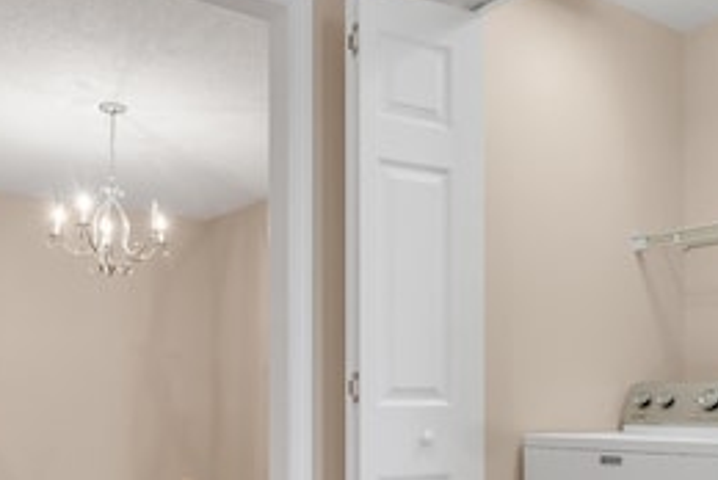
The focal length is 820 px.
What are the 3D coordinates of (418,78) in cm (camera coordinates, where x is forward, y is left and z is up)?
(236, -16, 43)

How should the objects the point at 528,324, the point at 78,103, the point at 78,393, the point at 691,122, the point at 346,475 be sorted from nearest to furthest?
the point at 346,475 → the point at 528,324 → the point at 691,122 → the point at 78,103 → the point at 78,393

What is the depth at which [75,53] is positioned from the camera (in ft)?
12.0

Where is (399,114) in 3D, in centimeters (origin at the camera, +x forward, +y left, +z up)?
(230, -11, 32)

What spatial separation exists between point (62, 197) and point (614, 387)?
424cm

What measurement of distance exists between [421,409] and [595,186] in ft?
4.54

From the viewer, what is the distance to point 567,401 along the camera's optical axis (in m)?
2.91

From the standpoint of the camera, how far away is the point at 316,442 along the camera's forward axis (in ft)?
7.33

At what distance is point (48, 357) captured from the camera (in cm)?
596

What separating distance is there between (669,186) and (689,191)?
9 centimetres

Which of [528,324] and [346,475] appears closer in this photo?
[346,475]

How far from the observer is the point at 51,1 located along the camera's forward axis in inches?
127

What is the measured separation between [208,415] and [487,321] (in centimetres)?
427

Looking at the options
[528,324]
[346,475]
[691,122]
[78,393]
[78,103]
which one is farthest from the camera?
[78,393]

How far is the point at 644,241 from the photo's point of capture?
3.22 m

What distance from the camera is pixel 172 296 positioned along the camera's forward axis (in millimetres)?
6543

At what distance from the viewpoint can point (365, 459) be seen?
207 centimetres

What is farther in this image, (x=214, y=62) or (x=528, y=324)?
(x=214, y=62)

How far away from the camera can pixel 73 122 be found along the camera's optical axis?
4517mm

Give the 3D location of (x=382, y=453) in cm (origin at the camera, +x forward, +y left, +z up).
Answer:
(210, -6, -57)

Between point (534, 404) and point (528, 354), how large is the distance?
0.18m

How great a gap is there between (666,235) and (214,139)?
2682 mm

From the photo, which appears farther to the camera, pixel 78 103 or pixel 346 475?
pixel 78 103
